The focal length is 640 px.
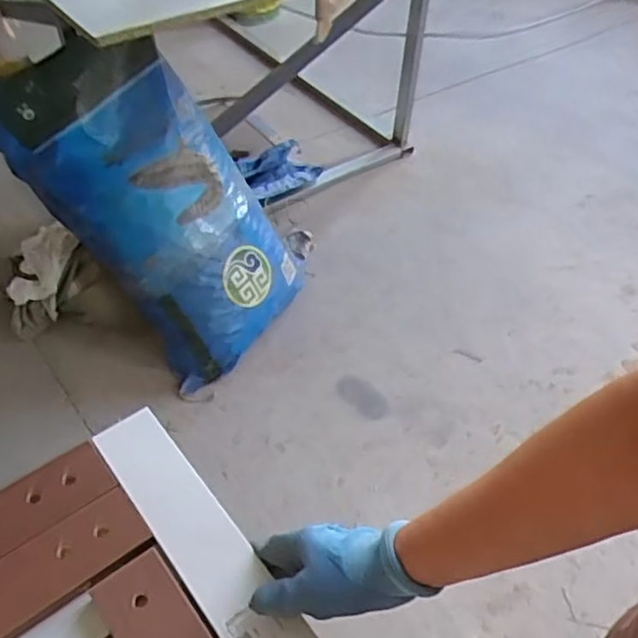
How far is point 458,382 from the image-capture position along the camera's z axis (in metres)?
1.676

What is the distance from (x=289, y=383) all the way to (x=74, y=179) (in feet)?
2.297

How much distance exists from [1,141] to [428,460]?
116.7 centimetres

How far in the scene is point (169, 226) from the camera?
145.5cm

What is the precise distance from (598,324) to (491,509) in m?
1.581

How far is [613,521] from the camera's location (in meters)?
0.394

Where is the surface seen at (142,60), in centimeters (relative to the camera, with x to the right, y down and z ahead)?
(-37.9, -55.6, 139.1)

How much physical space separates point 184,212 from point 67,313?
1.573 ft

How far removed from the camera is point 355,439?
61.24 inches

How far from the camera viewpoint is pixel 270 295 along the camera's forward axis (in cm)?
167.4

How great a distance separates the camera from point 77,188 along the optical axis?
137.4 cm

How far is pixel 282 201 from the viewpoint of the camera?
2081 mm

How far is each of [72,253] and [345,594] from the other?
54.18 inches

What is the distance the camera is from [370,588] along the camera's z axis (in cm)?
44.4

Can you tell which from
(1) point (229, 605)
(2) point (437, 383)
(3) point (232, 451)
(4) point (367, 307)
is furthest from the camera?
(4) point (367, 307)

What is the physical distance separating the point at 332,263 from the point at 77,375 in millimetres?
783

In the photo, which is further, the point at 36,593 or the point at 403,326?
the point at 403,326

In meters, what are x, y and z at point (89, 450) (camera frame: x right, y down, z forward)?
(-0.213, 0.122, 0.592)

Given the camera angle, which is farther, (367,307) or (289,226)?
(289,226)

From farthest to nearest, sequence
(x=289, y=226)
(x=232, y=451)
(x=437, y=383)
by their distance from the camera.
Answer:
(x=289, y=226) > (x=437, y=383) > (x=232, y=451)

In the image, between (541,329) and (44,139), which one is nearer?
(44,139)

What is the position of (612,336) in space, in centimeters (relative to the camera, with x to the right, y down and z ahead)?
(81.9, 4.8, 180.3)

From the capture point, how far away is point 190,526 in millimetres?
542
